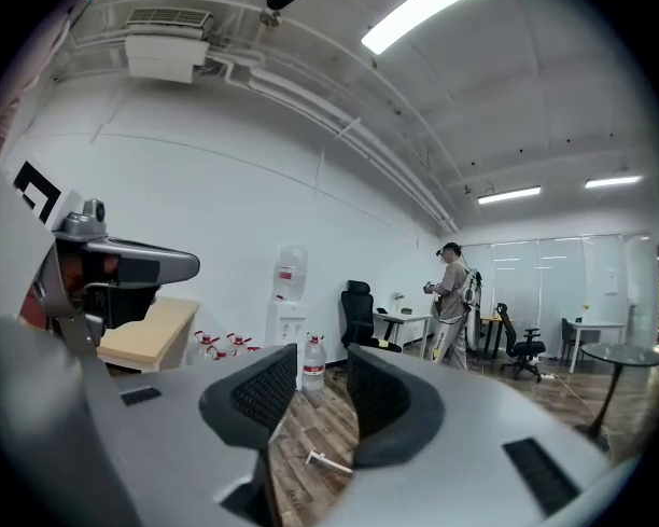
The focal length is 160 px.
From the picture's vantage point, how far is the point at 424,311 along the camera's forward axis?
331.6 centimetres

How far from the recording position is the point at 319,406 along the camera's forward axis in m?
1.088

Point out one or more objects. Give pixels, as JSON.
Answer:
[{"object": "dustpan handle", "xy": [327, 461]}]

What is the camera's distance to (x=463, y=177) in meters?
2.676

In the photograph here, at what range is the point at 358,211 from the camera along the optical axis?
7.149 ft

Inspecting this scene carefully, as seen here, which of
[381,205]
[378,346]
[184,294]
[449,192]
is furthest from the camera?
[449,192]

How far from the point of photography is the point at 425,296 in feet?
11.057

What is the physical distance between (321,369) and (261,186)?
1863mm

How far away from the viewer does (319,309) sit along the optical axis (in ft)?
5.776

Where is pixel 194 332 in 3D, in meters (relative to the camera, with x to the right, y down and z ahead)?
(-1.089, 0.555, 1.019)

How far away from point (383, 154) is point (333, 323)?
2.271 meters

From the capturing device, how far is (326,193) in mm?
1876

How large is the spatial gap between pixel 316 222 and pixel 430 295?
3.344 meters

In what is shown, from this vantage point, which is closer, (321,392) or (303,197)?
(321,392)

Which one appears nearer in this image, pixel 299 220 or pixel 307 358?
pixel 307 358

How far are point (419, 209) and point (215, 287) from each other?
4017 millimetres

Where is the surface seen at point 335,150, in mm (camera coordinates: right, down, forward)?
(86, -1567, 1990)

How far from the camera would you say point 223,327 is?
118.8cm
